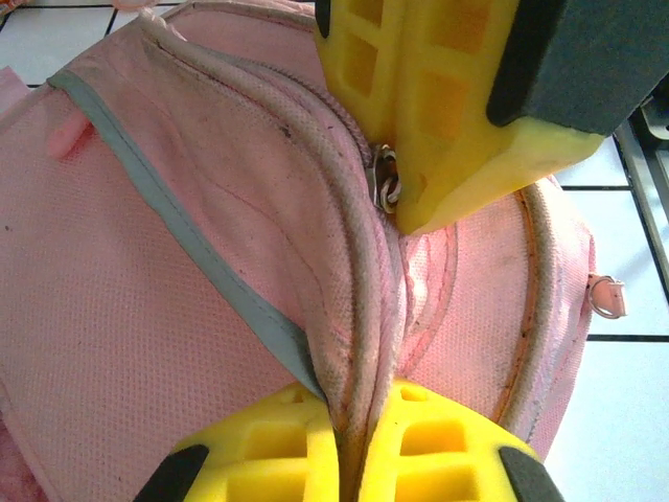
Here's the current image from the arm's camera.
**Question:** Estimate depth: the surface at (485, 301). In cm, please.
**Answer:** Roughly 9.5 cm from the viewpoint.

**Question:** Estimate depth: the surface at (23, 247). In cm, please.
**Answer:** I'd estimate 15.8 cm.

**Question:** How much depth separates the surface at (451, 114) from the surface at (614, 462) in cm?
**Answer:** Roughly 13.9 cm farther from the camera.

**Question:** How far off is the surface at (136, 247) from whoever took this picture in cm?
**Answer:** 13.8 cm.

**Question:** Could you tell me how far apart the surface at (23, 247) and the surface at (136, 247) really are in cm?
**Answer:** I get 5.7 cm.

**Question:** Please verify whether the lens is less than 3 cm from the surface at (367, 91). Answer yes or no.
**Answer:** no

**Question:** How far is the surface at (486, 187) from me, looking through this camera in cm?
**Answer:** Estimated at 6.7 cm.

